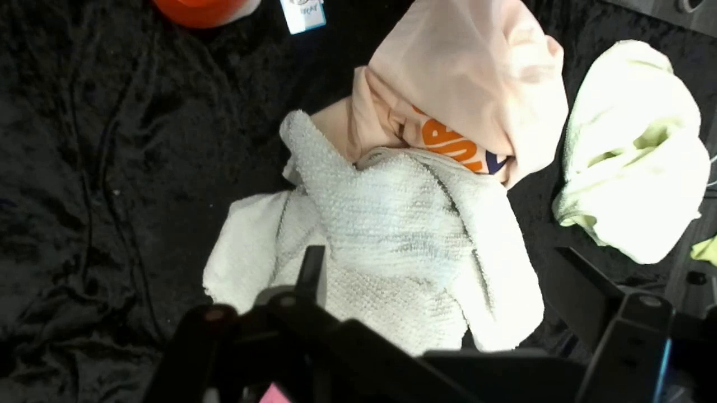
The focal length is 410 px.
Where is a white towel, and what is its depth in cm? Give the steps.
Pixel: (636, 163)
Edge pixels: (613, 245), (662, 54)
Span in the image = √((662 − 613)² + (245 − 54)²) = 197 px
True span ≈ 21.9 cm
Distance from the camera = focal length × true span / span in the image = 410 × 21.9 / 197 = 45.6 cm
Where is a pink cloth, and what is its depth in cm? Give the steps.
Pixel: (459, 76)
Edge pixels: (357, 68), (566, 102)
Span in the image = √((566 − 357)² + (102 − 68)²) = 212 px
True span ≈ 18.5 cm
Distance from the camera = focal length × true span / span in the image = 410 × 18.5 / 212 = 35.8 cm
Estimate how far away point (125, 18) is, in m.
0.30
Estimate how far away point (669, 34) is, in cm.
48.0
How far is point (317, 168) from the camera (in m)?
0.29
